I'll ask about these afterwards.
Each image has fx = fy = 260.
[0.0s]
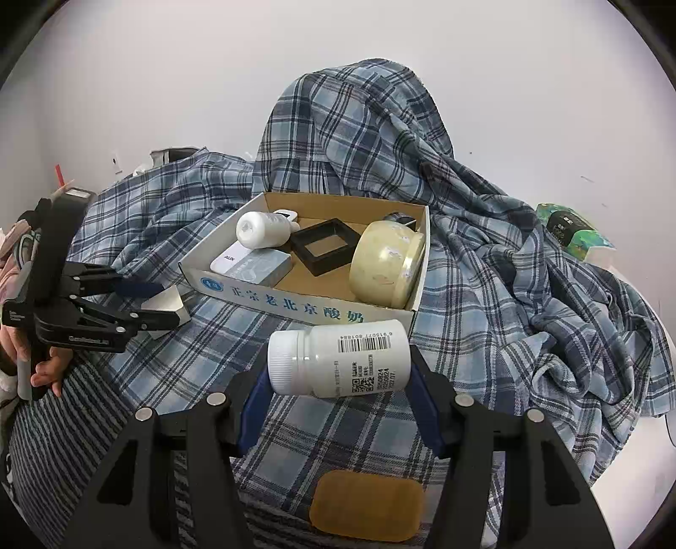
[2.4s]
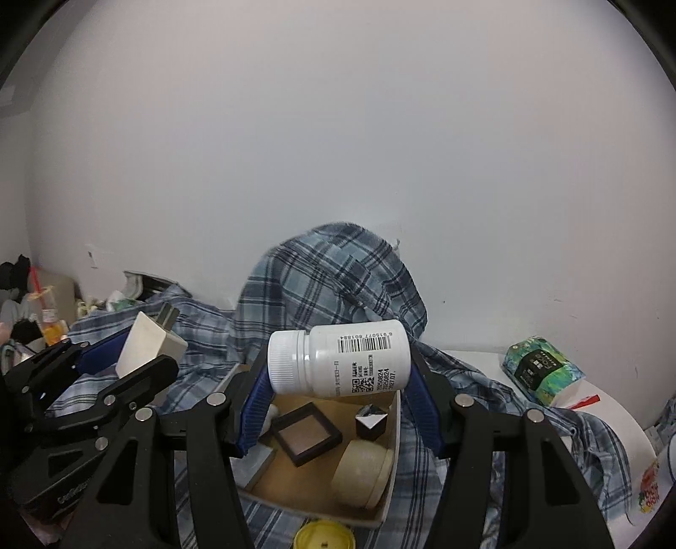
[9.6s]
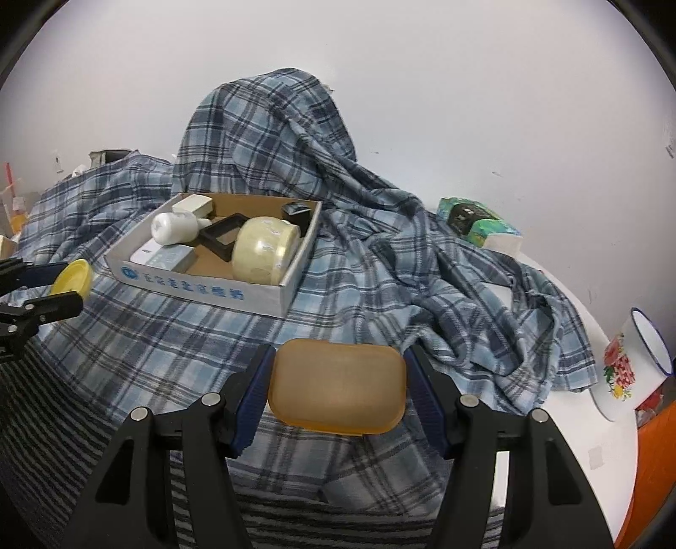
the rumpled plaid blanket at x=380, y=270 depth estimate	279 mm
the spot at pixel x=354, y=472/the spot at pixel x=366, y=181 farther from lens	The spot at pixel x=366, y=181
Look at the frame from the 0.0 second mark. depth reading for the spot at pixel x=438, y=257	275 mm
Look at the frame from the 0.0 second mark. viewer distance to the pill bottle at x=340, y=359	97 mm
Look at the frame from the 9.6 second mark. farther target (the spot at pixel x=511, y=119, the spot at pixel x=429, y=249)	The spot at pixel x=511, y=119
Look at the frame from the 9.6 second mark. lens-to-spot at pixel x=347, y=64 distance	333 mm
